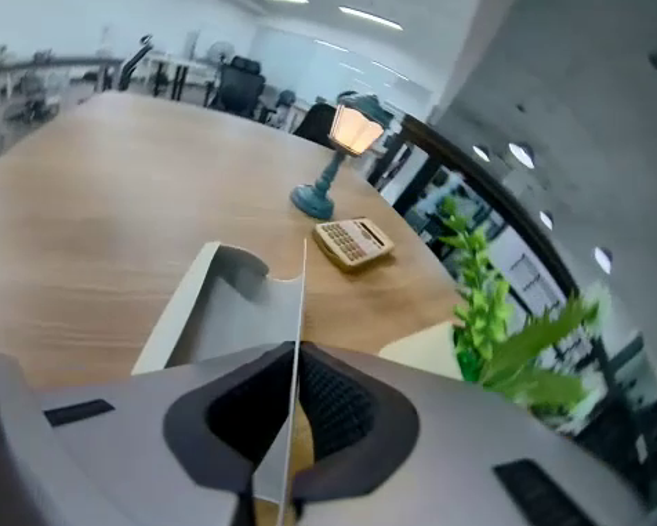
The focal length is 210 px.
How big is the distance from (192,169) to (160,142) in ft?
0.354

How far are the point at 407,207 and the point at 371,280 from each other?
1.986 feet

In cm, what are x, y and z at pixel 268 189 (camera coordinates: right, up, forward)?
(-9.3, 11.4, 30.4)

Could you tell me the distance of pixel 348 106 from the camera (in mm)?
217

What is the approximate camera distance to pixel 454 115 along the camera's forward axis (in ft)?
14.477

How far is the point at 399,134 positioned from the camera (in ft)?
2.138

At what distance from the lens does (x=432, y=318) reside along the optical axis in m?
0.281

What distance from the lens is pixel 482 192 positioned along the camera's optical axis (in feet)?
2.037

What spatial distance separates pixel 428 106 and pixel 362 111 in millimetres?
5260

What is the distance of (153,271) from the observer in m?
0.135

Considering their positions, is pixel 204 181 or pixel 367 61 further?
pixel 367 61

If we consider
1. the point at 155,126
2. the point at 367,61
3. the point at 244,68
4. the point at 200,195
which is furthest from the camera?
the point at 367,61

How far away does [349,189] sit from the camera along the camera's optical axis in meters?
0.486

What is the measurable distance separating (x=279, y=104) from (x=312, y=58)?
141.8 centimetres

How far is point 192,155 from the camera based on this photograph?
0.890 ft

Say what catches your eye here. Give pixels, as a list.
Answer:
- nearby plant (527,345)

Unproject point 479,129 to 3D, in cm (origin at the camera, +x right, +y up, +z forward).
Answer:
(422.1, 347.2, 443.7)

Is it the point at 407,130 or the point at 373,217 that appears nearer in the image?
the point at 373,217
